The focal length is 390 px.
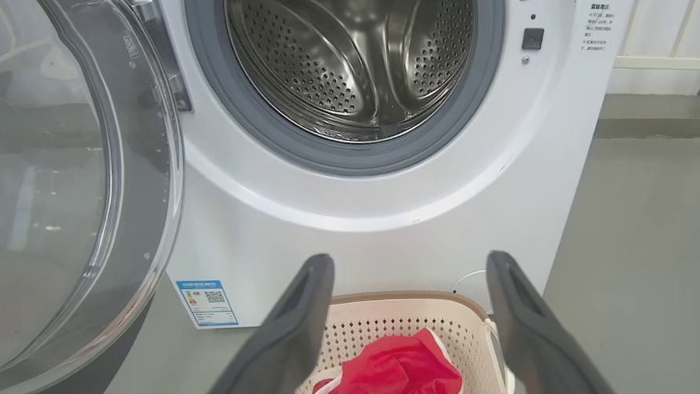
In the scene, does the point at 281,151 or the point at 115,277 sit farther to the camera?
the point at 281,151

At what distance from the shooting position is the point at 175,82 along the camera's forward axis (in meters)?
0.47

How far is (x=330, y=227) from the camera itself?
0.55 meters

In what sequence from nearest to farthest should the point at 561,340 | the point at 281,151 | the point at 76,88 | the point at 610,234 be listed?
the point at 561,340, the point at 76,88, the point at 281,151, the point at 610,234

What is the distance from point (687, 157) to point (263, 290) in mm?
1335

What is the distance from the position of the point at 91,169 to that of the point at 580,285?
77.5 cm

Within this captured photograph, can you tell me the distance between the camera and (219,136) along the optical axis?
19.82 inches

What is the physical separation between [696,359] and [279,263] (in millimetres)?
699

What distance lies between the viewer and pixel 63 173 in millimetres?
325

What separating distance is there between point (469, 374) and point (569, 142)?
334mm

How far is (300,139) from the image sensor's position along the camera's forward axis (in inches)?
20.10

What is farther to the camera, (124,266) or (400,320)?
(400,320)

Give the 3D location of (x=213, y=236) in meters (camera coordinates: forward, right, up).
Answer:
(0.564, -0.186, -0.056)

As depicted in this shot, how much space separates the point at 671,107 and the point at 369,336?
144.9 cm

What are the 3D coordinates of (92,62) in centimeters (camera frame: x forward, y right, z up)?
(32.9, -19.4, 10.2)

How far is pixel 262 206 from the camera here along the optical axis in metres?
0.54

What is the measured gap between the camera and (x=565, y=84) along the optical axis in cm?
42.0

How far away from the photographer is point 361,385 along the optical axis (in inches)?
18.53

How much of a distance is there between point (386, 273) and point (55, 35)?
17.63 inches

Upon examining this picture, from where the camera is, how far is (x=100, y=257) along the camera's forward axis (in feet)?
1.13

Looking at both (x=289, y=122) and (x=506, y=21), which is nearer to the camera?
(x=506, y=21)

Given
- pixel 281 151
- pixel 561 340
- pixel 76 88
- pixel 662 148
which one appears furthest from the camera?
pixel 662 148

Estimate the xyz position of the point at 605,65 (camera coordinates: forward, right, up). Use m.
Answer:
(0.405, 0.286, 0.150)
